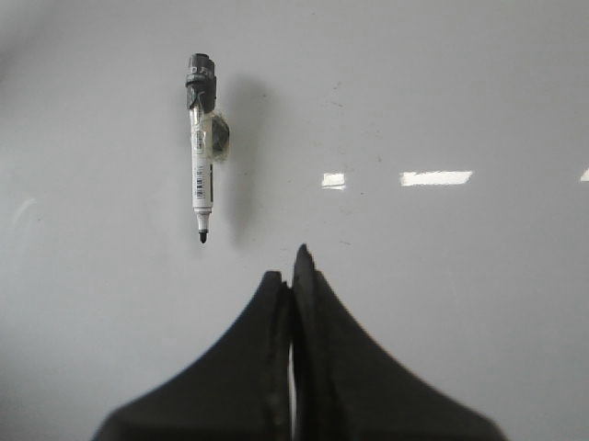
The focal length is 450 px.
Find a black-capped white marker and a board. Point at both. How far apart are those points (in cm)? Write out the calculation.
Black-capped white marker: pixel (201, 147), depth ≈ 33.2 cm
Board: pixel (442, 83), depth ≈ 35.6 cm
Gap in the image plane ≈ 19.1 cm
Depth gap = 35.6 - 33.2 = 2.4 cm
Distance = √(gap in the image plane² + depth gap²) = √(19.1² + 2.4²) = 19.3 cm
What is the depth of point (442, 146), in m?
0.35
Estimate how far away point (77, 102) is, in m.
0.36
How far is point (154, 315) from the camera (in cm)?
34.9
